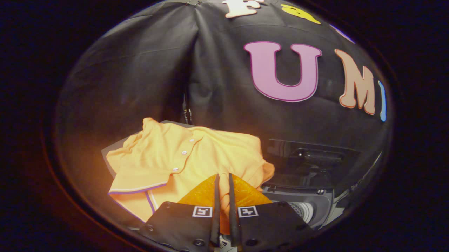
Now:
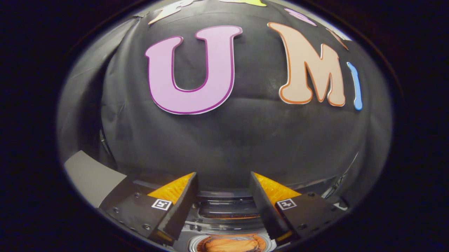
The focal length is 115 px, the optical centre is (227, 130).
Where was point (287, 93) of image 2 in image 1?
[343, 100]
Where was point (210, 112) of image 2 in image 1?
[298, 102]
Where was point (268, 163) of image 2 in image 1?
[324, 144]
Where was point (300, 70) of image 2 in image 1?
[351, 86]
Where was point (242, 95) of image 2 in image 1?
[318, 95]
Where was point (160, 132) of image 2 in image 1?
[255, 110]
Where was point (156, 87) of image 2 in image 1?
[258, 77]
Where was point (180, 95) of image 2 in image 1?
[280, 87]
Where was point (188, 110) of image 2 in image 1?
[284, 98]
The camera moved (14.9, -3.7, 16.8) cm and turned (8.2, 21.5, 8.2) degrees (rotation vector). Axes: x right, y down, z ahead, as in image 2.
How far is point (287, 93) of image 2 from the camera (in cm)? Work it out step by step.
In image 1: (343, 100)
Lens distortion: too large to triangulate
Depth by eye: about 22.4 cm
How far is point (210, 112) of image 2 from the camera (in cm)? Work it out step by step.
In image 1: (298, 102)
Lens distortion: too large to triangulate
Depth by eye: about 29.5 cm
